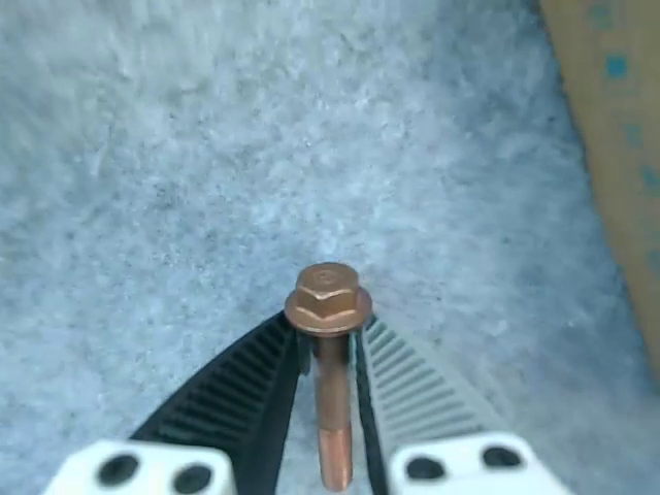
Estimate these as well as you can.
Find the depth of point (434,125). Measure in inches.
4.7 in
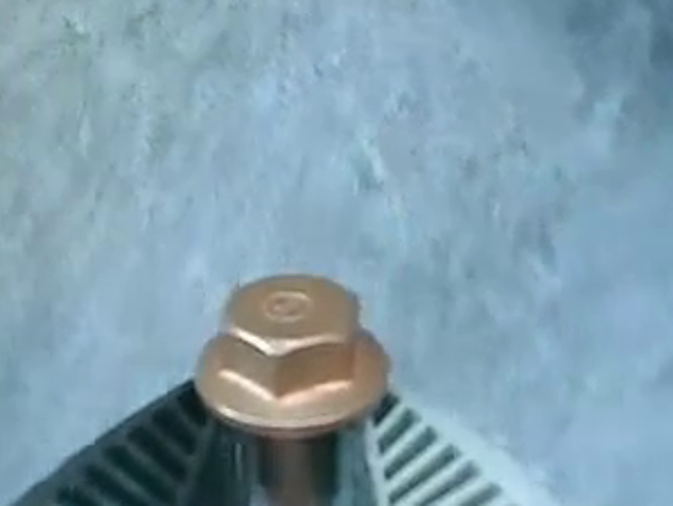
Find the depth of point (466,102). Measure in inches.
9.4 in
